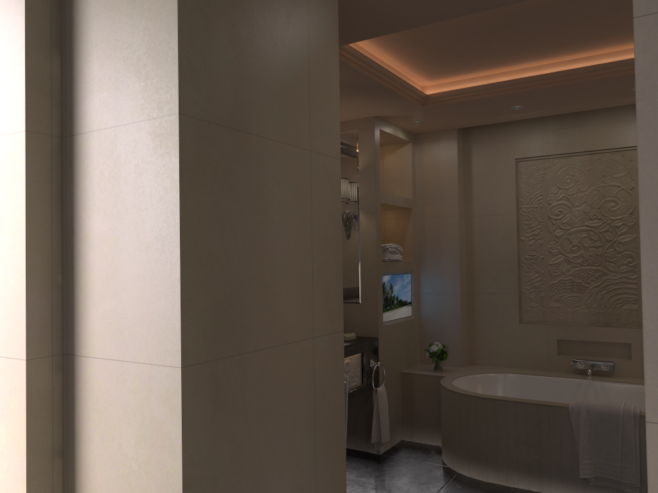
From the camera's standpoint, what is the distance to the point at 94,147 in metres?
1.60

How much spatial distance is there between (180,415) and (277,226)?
632 millimetres

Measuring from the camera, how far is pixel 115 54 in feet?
5.09

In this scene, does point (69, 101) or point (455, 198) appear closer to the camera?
point (69, 101)

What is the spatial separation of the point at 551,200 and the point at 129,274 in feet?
12.3

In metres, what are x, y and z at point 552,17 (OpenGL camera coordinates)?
(1.14, 1.17, -2.91)

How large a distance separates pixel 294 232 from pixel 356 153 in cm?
257

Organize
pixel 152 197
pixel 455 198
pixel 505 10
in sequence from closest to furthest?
pixel 152 197, pixel 505 10, pixel 455 198

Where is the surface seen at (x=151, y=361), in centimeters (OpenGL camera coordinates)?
(-46, -30, -146)

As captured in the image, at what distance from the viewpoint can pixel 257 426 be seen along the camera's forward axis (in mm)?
1655

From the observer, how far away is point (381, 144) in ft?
16.1

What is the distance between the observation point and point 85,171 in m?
1.62

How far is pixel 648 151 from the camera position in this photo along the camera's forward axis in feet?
2.91

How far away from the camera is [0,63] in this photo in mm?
1650

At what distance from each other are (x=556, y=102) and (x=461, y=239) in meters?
1.30

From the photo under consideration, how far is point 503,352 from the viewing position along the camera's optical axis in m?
4.62

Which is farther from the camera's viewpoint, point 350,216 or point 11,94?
point 350,216

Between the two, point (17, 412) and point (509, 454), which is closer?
point (17, 412)

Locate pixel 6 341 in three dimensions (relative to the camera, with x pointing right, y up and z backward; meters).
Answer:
(-0.91, -0.27, -1.61)

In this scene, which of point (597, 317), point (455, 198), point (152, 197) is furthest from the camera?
point (455, 198)

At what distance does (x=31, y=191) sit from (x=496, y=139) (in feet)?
12.6

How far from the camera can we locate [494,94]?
3.76 metres

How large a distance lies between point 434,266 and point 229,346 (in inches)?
135
